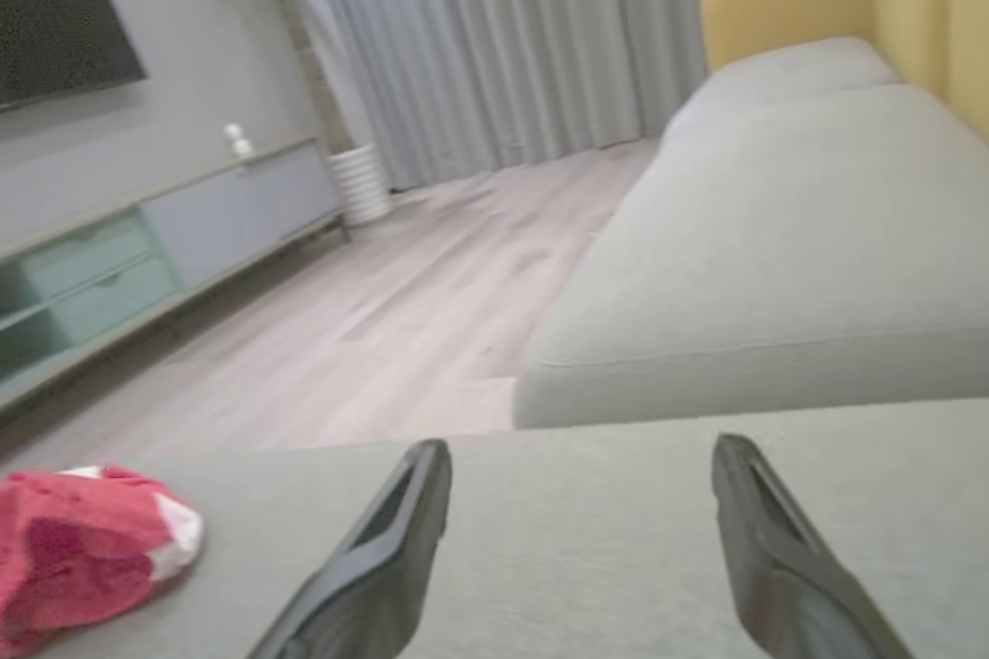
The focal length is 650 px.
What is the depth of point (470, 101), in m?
3.684
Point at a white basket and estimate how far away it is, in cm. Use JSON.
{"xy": [357, 167], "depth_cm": 327.3}
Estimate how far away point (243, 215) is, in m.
2.522
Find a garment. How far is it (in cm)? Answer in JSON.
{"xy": [58, 547], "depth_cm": 37.3}
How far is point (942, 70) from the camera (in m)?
1.306
